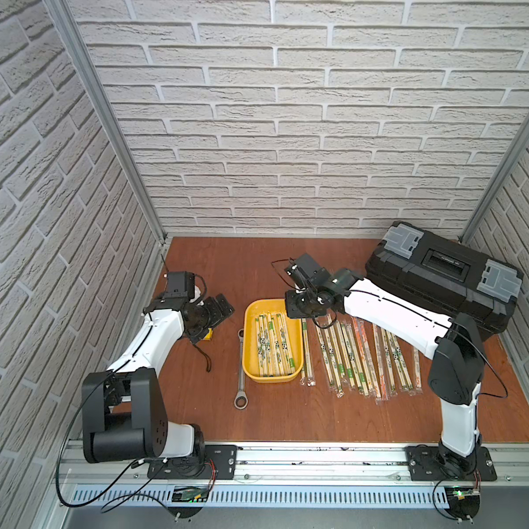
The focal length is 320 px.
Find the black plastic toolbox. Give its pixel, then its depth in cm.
(449, 275), 89.8 cm
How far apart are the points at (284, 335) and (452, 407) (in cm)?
51.1
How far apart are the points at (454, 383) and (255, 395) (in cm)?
53.8
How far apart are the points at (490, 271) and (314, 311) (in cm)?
54.7
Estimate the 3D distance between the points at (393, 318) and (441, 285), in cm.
42.4
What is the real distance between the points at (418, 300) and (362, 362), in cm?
24.3
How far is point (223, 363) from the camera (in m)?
0.918
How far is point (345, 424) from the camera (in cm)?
81.6
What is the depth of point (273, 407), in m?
0.839
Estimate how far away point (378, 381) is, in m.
0.883
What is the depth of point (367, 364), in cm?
91.1
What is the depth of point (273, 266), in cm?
72.2
